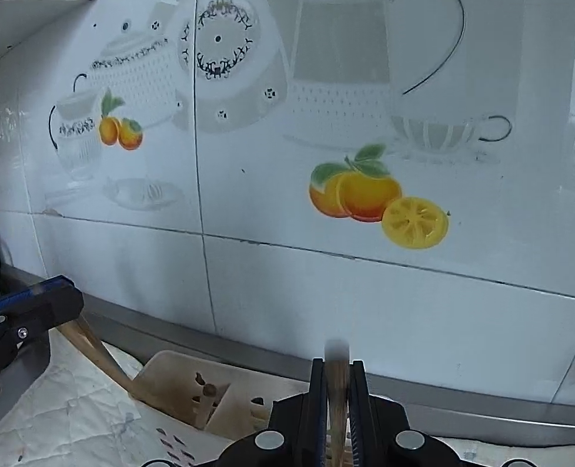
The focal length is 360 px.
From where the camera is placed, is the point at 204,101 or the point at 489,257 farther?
the point at 204,101

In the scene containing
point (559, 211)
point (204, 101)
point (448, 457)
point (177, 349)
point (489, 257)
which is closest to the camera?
point (448, 457)

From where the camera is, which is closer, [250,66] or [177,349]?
[250,66]

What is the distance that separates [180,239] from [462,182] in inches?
9.54

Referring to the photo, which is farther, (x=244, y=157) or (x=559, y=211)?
(x=244, y=157)

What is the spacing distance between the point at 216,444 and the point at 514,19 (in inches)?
13.20

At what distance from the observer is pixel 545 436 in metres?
0.22

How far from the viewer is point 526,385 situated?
23.6cm

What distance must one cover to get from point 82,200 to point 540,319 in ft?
1.52

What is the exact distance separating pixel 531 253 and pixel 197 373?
27.6 cm

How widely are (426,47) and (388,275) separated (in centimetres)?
16.3

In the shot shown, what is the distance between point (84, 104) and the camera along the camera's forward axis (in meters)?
0.32

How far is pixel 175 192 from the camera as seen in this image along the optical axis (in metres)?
0.31

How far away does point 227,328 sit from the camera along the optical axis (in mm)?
343

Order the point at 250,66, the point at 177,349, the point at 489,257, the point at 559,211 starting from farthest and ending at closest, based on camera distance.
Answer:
the point at 177,349
the point at 250,66
the point at 489,257
the point at 559,211

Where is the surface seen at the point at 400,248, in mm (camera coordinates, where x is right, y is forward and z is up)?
(79, 246, -10)

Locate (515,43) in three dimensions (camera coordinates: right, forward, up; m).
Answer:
(0.133, 0.168, 0.124)

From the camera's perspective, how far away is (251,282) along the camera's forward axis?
0.31 m

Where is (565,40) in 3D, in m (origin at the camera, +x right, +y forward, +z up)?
(0.164, 0.151, 0.130)

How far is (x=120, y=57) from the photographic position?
284 millimetres

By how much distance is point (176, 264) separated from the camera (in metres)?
0.34

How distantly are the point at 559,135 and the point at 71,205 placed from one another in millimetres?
476

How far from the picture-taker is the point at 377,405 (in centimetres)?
8.8
